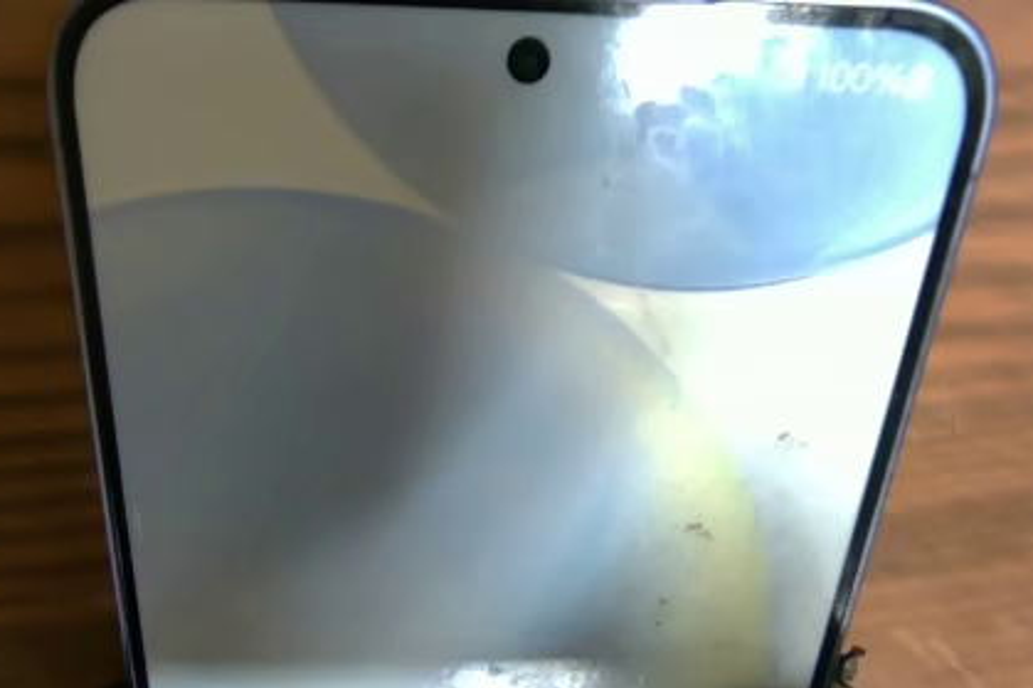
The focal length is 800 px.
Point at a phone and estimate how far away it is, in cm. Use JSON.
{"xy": [514, 250], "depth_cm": 7.0}
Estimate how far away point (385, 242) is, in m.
0.070
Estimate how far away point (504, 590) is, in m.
0.083
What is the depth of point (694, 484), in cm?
7.8
